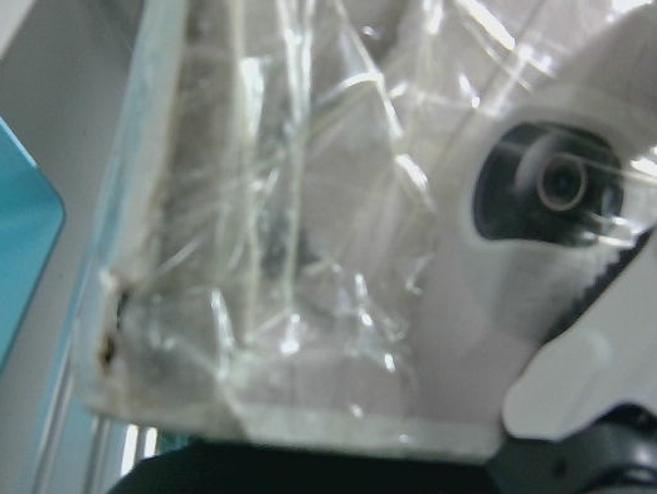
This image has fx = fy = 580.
**Question:** Estimate, in the real 3D scene, the distance from point column 241, row 224 to point column 291, row 24.
a: 0.8 in b: 1.1 in c: 1.6 in
**Answer:** c: 1.6 in

**Question:** Estimate, in the real 3D scene, the distance from point column 118, row 229 to point column 212, row 153.
a: 5.0 in b: 1.5 in c: 0.8 in d: 2.8 in
**Answer:** c: 0.8 in

**Question:** Estimate, in the real 3D scene, the distance from point column 531, row 374 to point column 266, row 6.
a: 3.2 in b: 5.4 in
**Answer:** a: 3.2 in

**Question:** What's the depth of point column 241, row 224 in this frame?
a: 0.7 in b: 1.3 in c: 2.3 in d: 4.1 in
**Answer:** d: 4.1 in

**Question:** Give me the depth of point column 212, row 153.
a: 4.1 in b: 8.8 in
**Answer:** a: 4.1 in

**Question:** depth of point column 266, row 6
a: 4.3 in b: 2.6 in
**Answer:** a: 4.3 in

**Question:** please estimate depth for point column 118, row 229
a: 6.5 in b: 3.9 in c: 2.4 in
**Answer:** b: 3.9 in

